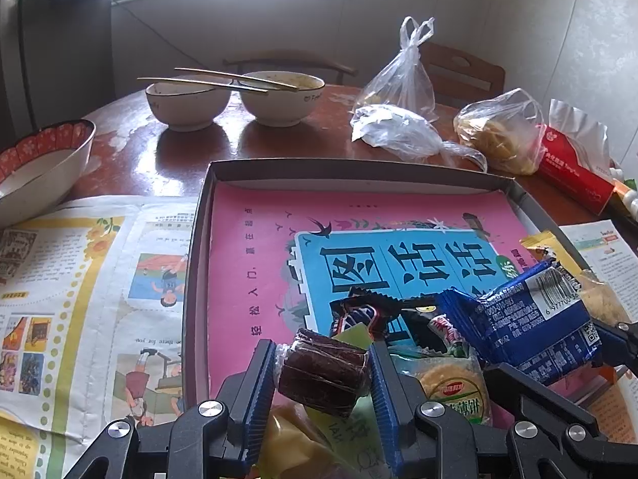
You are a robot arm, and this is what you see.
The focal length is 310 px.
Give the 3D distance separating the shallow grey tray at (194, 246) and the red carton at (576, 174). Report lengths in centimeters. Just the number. 55.5
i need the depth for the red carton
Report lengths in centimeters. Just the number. 38.2
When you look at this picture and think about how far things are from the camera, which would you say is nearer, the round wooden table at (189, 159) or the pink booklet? pink booklet
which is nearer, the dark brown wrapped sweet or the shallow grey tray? dark brown wrapped sweet
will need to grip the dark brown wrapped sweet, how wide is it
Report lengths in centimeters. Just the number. 3.2
